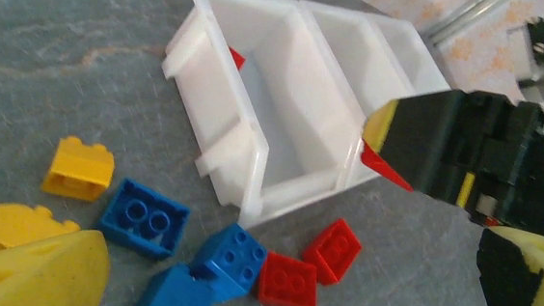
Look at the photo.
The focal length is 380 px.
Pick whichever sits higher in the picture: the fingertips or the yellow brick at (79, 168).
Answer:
the yellow brick at (79, 168)
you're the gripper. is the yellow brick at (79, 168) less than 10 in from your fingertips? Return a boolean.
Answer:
true
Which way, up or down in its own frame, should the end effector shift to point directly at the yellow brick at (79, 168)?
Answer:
down
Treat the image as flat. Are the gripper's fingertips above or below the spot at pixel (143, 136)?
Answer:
below
